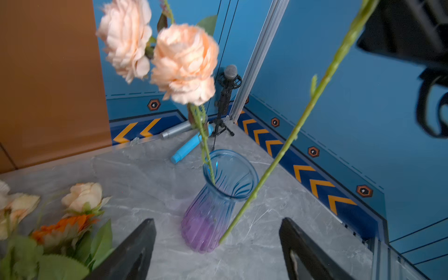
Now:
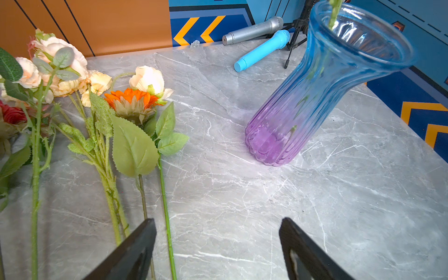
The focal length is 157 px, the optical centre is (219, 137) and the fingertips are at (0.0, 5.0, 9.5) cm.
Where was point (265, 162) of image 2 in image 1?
[201, 251]
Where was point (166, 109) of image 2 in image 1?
[102, 227]
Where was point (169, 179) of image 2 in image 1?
out of view
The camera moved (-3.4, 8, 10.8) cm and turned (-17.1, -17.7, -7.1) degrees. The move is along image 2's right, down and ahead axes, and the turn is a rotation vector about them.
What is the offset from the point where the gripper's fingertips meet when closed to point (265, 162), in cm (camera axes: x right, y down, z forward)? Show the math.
In image 1: (201, 251)
Lens distortion: small, but non-square pixels can throw off triangulation
Depth ≈ 29.5 cm
Right of the camera ≈ 8.7 cm
Down from the camera ≈ 4.5 cm
Offset = (right, down, depth) - fingertips = (8.7, 4.5, 29.5) - (0.0, 5.0, 9.5) = (8.7, -0.5, 20.0) cm
Would the fingertips close on that exact spot? no
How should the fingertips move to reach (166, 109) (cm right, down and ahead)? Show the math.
In image 1: (102, 227)
Lens distortion: small, but non-square pixels can throw off triangulation
Depth ≈ 27.4 cm
Right of the camera ≈ -9.3 cm
Down from the camera ≈ -4.6 cm
Offset = (right, down, depth) - fingertips = (-9.3, -4.6, 27.4) - (0.0, 5.0, 9.5) = (-9.3, -9.6, 17.9) cm
Would the fingertips close on that exact spot? no
